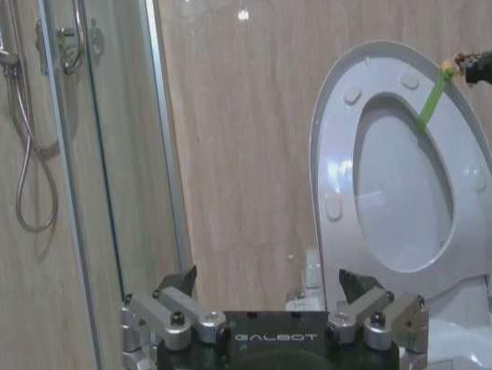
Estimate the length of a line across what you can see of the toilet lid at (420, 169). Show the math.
Physical size ~ 37.6 cm
Opposite edges: (311, 181), (491, 162)
Size in pixels = sqrt((491 - 311)**2 + (181 - 162)**2) = 181 px
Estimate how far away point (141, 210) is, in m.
0.858
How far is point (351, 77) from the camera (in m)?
0.717
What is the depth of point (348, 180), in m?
0.661
